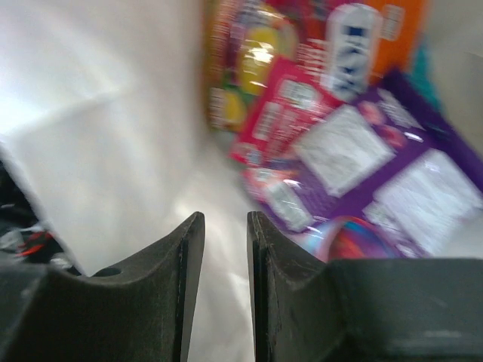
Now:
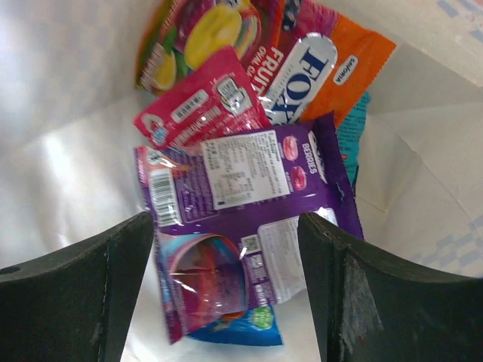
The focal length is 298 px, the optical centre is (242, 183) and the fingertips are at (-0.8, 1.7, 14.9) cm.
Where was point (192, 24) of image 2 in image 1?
[237, 55]
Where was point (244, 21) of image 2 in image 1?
[279, 31]
